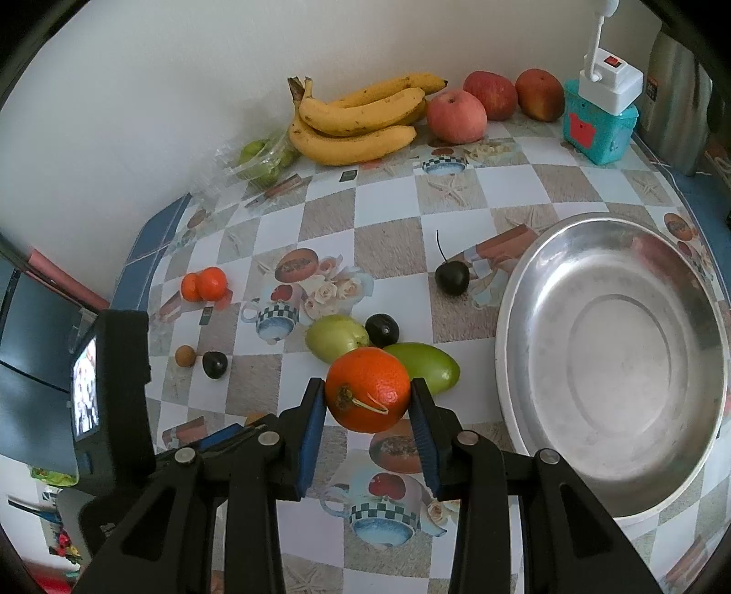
Operator: Where in the image can you see a checkered tablecloth? (Use "can't see it" if it's out of view.)
Robot: (457, 192)
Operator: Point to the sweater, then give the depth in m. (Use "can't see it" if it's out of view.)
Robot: can't see it
Operator: Point to a stemmed orange tangerine. (Use "can't see it" if it's out of view.)
Robot: (368, 395)
